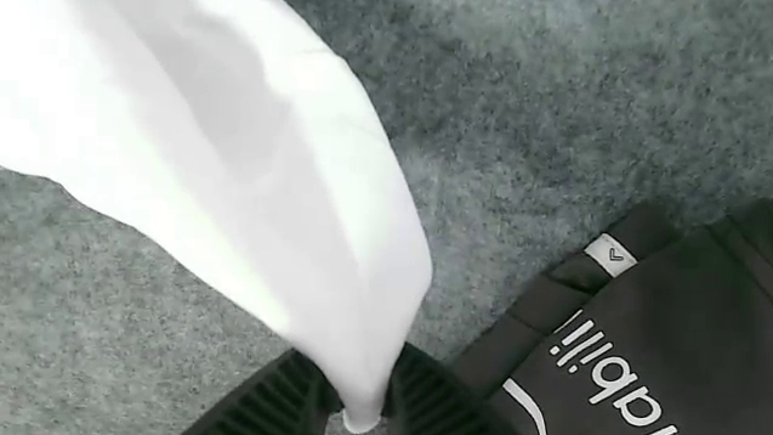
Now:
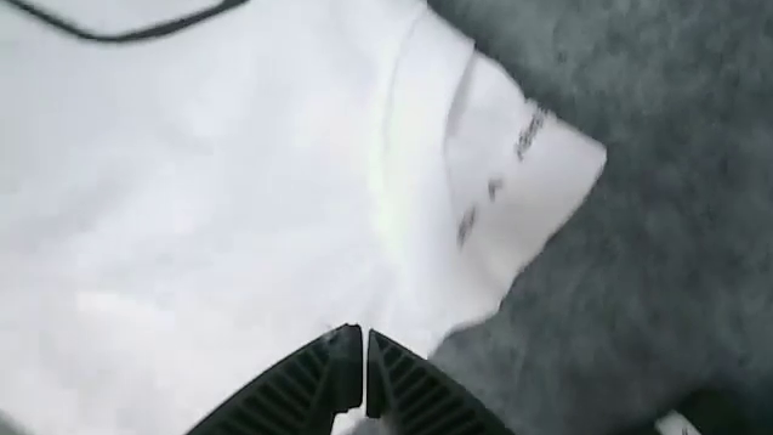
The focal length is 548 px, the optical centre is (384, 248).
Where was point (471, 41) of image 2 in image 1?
out of view
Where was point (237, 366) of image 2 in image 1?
[144, 231]
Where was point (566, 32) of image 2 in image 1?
out of view
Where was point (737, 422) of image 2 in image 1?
[666, 235]
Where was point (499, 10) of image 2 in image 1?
out of view
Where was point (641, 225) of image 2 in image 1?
[541, 29]
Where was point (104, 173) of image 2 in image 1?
out of view
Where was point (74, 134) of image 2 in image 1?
out of view
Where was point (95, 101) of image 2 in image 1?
out of view
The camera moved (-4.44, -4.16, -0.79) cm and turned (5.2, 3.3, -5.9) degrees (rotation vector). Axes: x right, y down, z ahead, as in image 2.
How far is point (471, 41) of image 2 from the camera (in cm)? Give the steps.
Same point in image 1: out of view, so can't triangulate
Depth ≈ 17.8 cm
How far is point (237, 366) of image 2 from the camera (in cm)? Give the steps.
Same point in image 1: (144, 231)
Lens distortion: small
Without the rotation = (144, 231) rotated by (-5.2, -3.3, 5.9) degrees = (106, 254)
Disparity in x = 106 − 237 = -131 px
Pixels from centre = 106 − 384 = -278 px
Depth = (focal length × move right − pixels from centre × move ahead) ÷ disparity = (548 × (-4.44) − (-278) × (-0.79)) ÷ (-131) = (-2433.12 − 219.62) ÷ (-131) = -2652.74 ÷ (-131) = 20.2 cm
